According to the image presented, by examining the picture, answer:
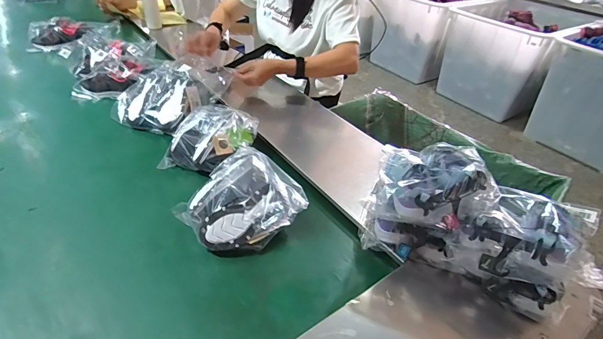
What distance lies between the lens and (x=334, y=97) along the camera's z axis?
4.399ft

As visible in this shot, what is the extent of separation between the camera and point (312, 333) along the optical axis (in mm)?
510

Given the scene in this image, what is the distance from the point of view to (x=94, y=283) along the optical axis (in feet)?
1.902

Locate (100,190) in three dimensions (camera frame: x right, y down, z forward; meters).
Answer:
(-0.430, 0.045, 0.755)

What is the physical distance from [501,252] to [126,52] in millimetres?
1271

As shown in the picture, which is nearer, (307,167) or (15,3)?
(307,167)

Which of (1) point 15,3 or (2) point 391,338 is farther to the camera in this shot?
(1) point 15,3

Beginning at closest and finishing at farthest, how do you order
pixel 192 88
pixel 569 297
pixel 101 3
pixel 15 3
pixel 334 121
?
1. pixel 569 297
2. pixel 192 88
3. pixel 334 121
4. pixel 101 3
5. pixel 15 3

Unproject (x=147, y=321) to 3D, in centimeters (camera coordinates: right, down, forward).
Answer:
(-23.6, 23.2, 53.9)

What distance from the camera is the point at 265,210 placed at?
2.143 feet

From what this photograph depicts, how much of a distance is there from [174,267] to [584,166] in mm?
2429

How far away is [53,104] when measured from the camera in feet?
3.456

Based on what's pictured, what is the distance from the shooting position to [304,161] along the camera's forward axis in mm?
1375

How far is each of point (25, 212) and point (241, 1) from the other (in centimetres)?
96.3

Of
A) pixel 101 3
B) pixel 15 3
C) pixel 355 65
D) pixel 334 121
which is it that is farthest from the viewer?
pixel 15 3

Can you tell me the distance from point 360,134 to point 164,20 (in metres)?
1.130

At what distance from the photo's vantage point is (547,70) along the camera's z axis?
2151mm

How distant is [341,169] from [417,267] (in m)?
0.685

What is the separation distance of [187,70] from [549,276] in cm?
96.5

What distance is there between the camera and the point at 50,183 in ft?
2.492

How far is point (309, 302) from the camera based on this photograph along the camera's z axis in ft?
1.918

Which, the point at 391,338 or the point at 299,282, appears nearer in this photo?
the point at 391,338

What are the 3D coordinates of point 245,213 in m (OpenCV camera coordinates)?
(-0.102, 0.080, 0.645)
